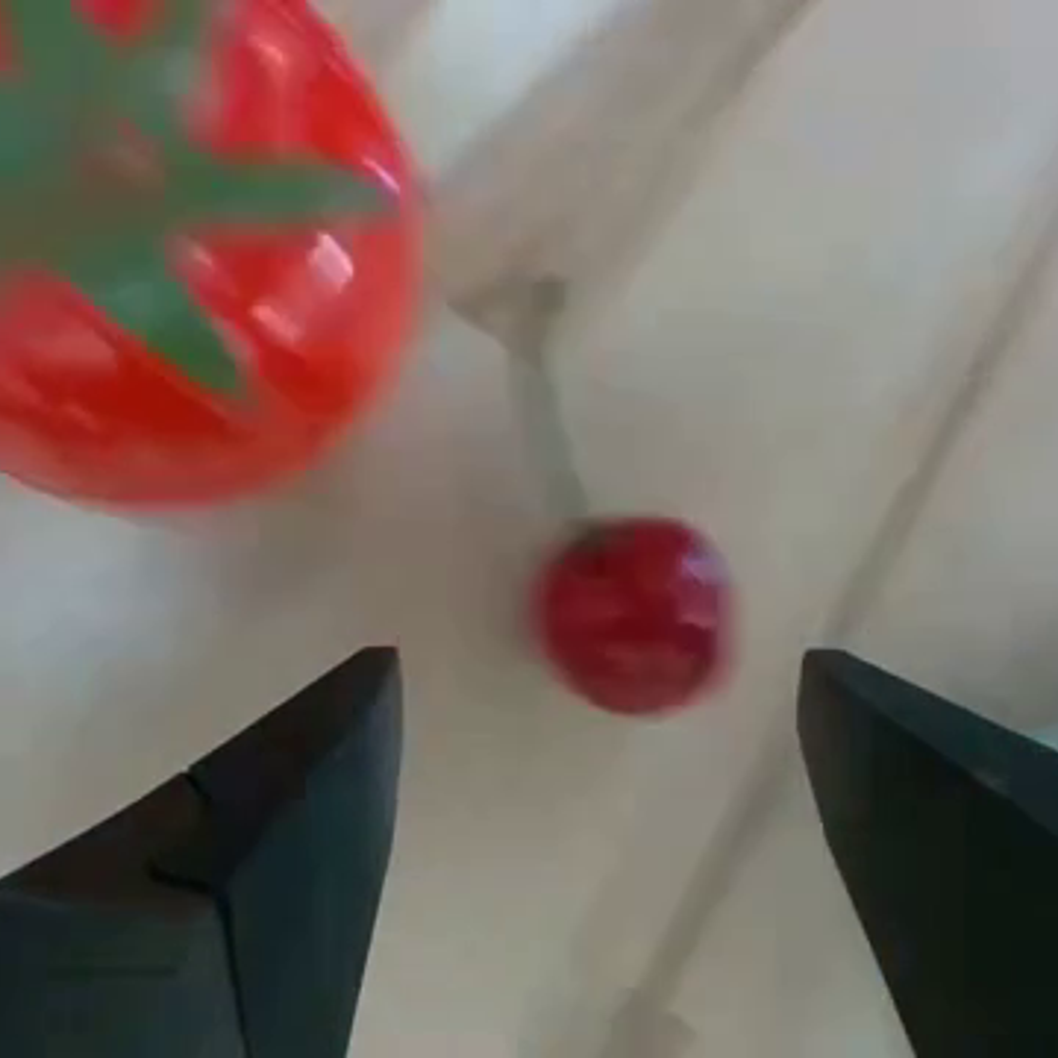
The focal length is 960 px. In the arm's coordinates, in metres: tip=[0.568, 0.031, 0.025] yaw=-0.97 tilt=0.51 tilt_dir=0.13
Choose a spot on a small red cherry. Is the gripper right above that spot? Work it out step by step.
Small red cherry: pixel (630, 615)
Going straight down, the gripper lands at: (573, 676)
Offset right in the image ≈ 0.006 m
Offset up in the image ≈ 0.008 m
Image right, in the arm's axes = (cos(yaw), sin(yaw)) = (cos(-0.97), sin(-0.97)) = (0.565, -0.825)
Image up, in the arm's axes = (-sin(yaw), cos(yaw)) = (0.825, 0.565)
Move = offset right × image right + offset up × image up = 0.006 × (0.565, -0.825) + 0.008 × (0.825, 0.565) = (0.010, 0.000) m
New position = tip + move = (0.568, 0.031) + (0.010, 0.000) = (0.578, 0.031) m
Length of the move = √(0.010² + 0.000²) = 0.010 m
Lined up (within 0.02 m)? 0.010 < 0.02, so yes
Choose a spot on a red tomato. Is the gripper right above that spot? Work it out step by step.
Red tomato: pixel (107, 242)
Going straight down, the gripper lands at: (573, 676)
Offset right in the image ≈ -0.053 m
Offset up in the image ≈ 0.039 m
Image right, in the arm's axes = (cos(yaw), sin(yaw)) = (cos(-0.97), sin(-0.97)) = (0.565, -0.825)
Image up, in the arm's axes = (-sin(yaw), cos(yaw)) = (0.825, 0.565)
Move = offset right × image right + offset up × image up = -0.053 × (0.565, -0.825) + 0.039 × (0.825, 0.565) = (0.002, 0.066) m
New position = tip + move = (0.568, 0.031) + (0.002, 0.066) = (0.570, 0.097) m
Length of the move = √(0.002² + 0.066²) = 0.066 m
Lined up (within 0.02 m)? 0.066 ≥ 0.02, so no
